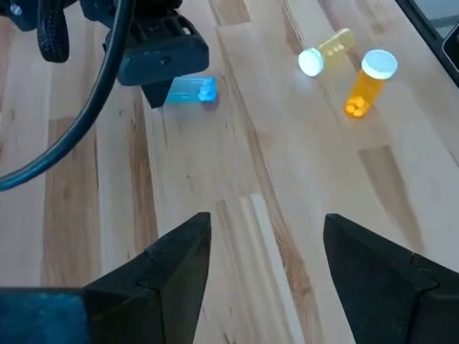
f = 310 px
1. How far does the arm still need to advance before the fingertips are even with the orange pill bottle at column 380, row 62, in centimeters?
16.7
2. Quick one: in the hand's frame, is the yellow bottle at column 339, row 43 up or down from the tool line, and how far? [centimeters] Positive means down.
-7.5
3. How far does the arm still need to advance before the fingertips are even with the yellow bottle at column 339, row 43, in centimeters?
25.7
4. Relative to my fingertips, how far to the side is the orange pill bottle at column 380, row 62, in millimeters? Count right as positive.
98
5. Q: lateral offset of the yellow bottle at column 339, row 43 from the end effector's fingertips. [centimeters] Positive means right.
8.9
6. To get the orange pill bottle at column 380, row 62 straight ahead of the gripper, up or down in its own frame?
up
